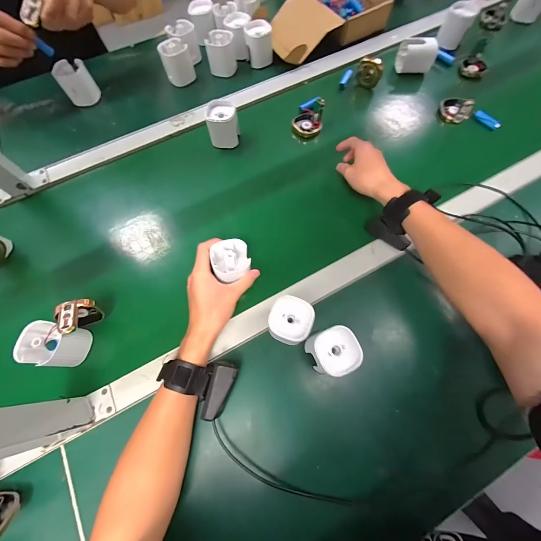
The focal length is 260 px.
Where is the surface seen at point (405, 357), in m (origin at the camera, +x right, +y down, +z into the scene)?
(0.208, 0.135, 0.400)

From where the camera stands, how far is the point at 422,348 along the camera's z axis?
0.39 metres

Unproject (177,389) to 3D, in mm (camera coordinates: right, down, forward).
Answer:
(-113, 144, 315)

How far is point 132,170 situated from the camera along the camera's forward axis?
493 millimetres

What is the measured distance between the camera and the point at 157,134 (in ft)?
1.81

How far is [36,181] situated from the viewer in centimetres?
49.6

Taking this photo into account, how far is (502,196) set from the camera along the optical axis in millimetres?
467

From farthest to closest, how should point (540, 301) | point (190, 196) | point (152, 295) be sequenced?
point (190, 196) → point (152, 295) → point (540, 301)

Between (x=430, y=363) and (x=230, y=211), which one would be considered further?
(x=230, y=211)

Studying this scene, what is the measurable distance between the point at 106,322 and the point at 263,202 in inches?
13.57

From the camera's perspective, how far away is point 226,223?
1.662 feet

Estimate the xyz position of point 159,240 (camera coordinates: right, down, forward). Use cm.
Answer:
(-19.6, -5.4, 45.7)

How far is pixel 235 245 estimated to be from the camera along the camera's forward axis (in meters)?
0.38

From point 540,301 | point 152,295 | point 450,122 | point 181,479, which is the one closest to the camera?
point 540,301

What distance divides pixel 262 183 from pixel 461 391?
46.4 cm

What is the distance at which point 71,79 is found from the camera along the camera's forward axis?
1.746 ft

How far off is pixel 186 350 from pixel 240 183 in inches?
13.26

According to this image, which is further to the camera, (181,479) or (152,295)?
(152,295)

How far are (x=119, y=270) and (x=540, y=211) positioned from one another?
78.8cm

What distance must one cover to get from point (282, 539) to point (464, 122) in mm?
783

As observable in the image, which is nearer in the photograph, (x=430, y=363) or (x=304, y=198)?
(x=430, y=363)

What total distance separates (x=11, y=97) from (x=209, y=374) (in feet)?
2.64

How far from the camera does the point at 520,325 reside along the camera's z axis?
0.891 feet
